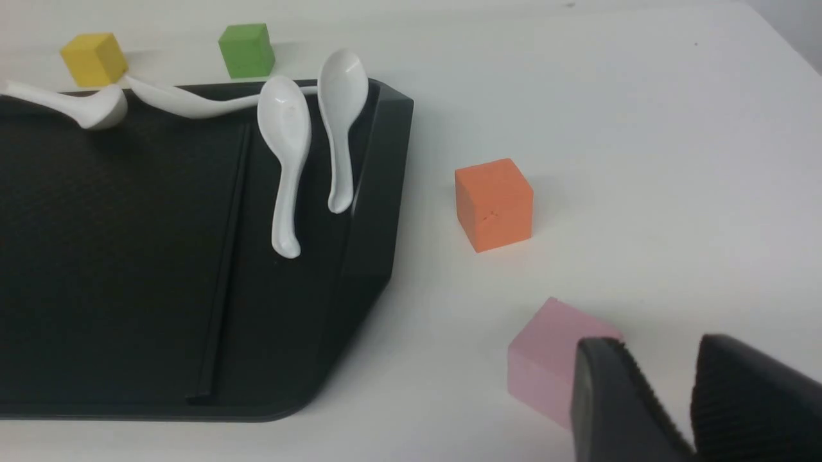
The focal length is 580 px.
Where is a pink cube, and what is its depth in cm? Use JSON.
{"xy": [543, 345], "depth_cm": 23.1}
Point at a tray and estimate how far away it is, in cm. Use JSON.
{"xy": [169, 325], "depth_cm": 29.8}
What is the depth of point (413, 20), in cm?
56.3
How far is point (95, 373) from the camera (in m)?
0.279
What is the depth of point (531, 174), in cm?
36.8
